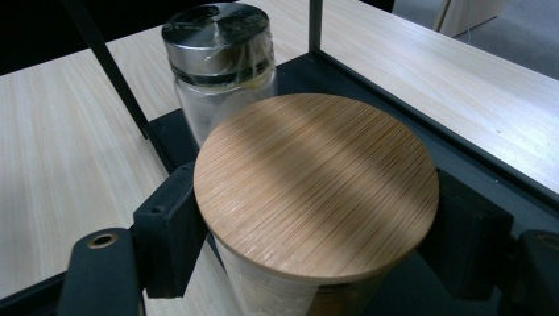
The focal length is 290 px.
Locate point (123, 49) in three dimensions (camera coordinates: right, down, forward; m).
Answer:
(-0.283, -0.198, 0.518)

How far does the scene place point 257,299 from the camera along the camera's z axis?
8.2cm

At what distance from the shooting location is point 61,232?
0.28 m

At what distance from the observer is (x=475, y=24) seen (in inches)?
69.08

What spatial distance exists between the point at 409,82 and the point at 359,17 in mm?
216

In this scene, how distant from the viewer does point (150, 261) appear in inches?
2.68

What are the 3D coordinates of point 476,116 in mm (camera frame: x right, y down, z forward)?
(245, -52, 354)

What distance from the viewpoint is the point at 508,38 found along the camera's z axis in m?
1.67

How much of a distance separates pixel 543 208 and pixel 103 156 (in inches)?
18.03

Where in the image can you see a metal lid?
[219,54]

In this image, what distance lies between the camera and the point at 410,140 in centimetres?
8.4

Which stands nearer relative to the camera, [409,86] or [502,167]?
[502,167]

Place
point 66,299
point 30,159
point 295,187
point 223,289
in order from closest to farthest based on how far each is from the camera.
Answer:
1. point 66,299
2. point 295,187
3. point 223,289
4. point 30,159

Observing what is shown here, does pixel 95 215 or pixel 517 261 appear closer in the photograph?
pixel 517 261

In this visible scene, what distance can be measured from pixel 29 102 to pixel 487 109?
64.0cm

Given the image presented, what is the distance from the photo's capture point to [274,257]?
6.0cm

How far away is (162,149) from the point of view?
0.32m

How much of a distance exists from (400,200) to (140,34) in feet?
2.03
